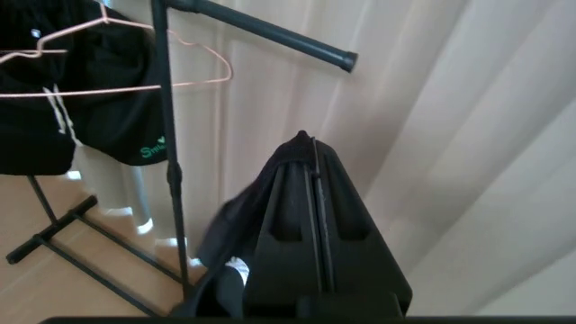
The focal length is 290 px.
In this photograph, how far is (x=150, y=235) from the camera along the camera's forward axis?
141.3cm

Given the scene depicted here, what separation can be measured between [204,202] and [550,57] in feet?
3.35

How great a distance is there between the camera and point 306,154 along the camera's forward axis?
107 millimetres

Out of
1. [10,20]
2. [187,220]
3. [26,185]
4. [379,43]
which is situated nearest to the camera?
[379,43]

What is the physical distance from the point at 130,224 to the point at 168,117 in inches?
43.88

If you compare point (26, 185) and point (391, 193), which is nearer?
point (391, 193)

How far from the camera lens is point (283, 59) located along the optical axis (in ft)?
2.18

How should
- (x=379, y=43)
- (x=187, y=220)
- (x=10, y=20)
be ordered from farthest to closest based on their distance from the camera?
(x=187, y=220)
(x=10, y=20)
(x=379, y=43)

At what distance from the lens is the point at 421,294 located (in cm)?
82.4

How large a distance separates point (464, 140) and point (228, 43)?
498mm

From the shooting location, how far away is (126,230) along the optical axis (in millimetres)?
1403

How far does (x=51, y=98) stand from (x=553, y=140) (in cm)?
97.3

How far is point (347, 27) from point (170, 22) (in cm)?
40.5

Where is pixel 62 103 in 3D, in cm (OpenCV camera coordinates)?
(-52.6, -14.1, 66.5)

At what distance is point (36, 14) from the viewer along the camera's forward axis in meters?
0.61

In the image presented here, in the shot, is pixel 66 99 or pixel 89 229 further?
pixel 89 229

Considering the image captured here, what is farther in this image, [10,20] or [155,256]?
[155,256]

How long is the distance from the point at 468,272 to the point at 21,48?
1148 mm

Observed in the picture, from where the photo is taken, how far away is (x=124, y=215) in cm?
146.2

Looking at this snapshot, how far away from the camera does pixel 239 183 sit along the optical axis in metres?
0.90

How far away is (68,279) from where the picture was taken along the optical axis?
119.8 centimetres

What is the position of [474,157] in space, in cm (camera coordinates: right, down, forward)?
(34.6, -1.2, 54.1)

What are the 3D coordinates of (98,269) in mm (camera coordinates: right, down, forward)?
(-825, 459, 1246)
